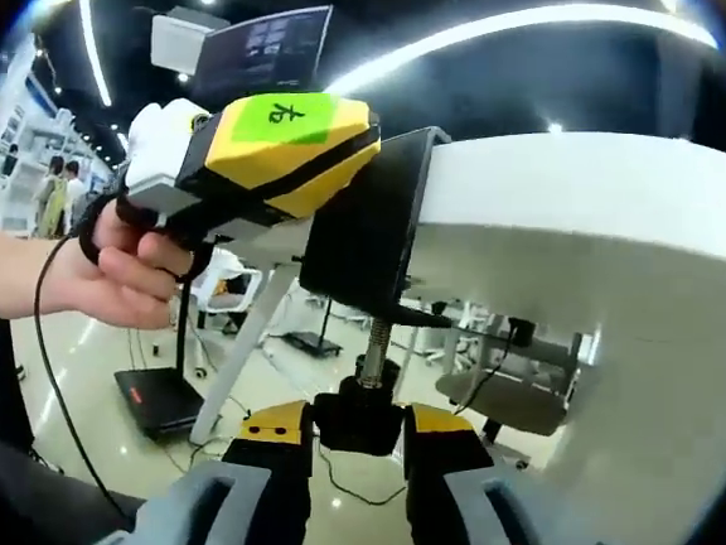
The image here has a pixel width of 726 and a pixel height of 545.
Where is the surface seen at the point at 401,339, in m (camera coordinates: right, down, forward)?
(0.444, 0.777, 2.987)

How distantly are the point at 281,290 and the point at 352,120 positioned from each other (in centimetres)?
64.8

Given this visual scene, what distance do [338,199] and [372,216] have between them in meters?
0.018

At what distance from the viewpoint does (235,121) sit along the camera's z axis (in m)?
0.063

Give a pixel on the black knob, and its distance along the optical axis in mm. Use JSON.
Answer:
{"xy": [357, 424], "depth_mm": 90}

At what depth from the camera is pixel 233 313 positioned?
1.510m

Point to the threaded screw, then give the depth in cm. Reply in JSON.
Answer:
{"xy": [377, 346], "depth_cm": 9.5}

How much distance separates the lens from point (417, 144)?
65 mm

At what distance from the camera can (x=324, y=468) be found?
769 mm

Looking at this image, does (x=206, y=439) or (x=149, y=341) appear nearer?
(x=206, y=439)

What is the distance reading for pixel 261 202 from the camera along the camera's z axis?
89 mm

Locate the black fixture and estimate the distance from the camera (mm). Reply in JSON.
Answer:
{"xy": [369, 218], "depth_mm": 74}

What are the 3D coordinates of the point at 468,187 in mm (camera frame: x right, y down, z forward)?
(25, -20, 57)

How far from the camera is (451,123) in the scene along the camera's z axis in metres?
2.835

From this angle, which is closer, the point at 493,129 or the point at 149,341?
the point at 149,341

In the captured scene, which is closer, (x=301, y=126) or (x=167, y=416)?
(x=301, y=126)

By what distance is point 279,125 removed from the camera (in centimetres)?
6.3

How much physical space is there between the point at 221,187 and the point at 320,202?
0.036m

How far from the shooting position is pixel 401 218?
66 millimetres

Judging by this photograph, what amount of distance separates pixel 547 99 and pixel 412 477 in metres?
3.131

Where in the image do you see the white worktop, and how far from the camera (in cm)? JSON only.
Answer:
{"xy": [577, 206], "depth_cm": 3.9}
